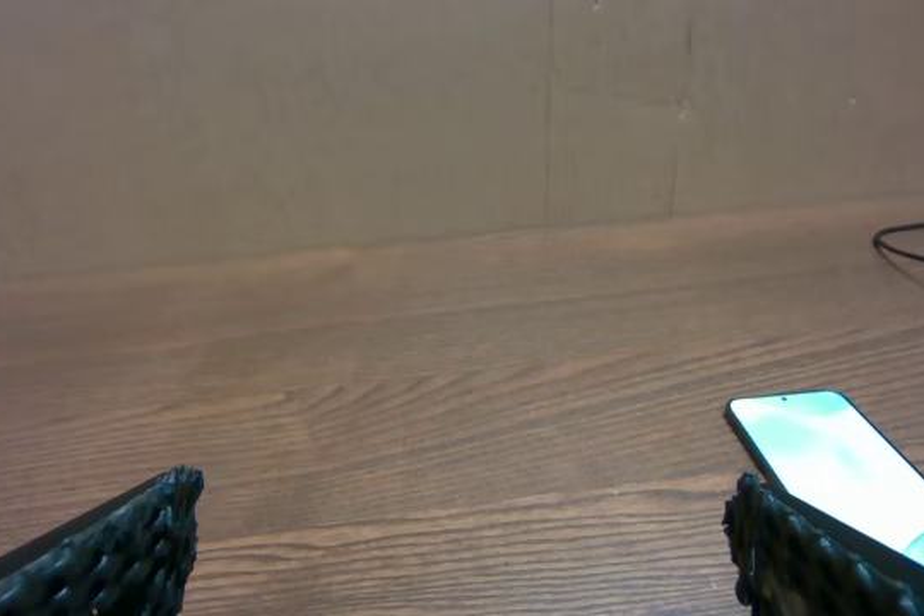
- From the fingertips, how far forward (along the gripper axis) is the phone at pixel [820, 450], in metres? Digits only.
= 0.173
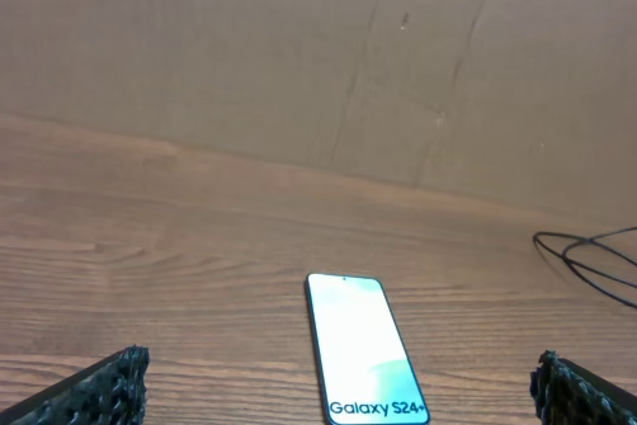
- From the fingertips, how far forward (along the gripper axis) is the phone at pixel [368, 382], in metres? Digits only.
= 0.149
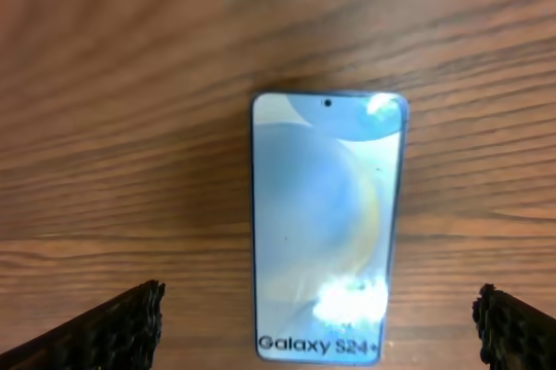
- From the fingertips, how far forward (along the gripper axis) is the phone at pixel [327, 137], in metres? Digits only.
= 0.086
